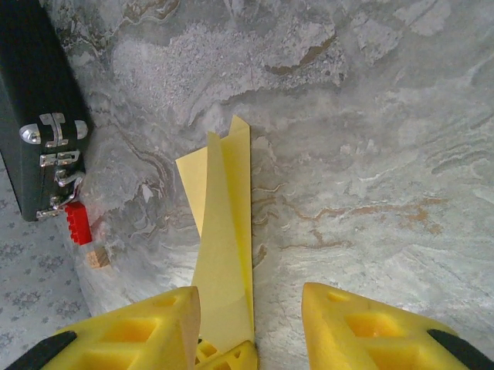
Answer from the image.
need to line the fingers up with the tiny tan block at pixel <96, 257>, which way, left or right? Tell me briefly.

The tiny tan block at pixel <96, 257>? left.

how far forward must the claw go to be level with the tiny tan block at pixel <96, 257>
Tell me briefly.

Something like 28.7 centimeters.

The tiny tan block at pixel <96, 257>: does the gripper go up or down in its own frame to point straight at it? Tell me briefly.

It's down in the gripper's frame.

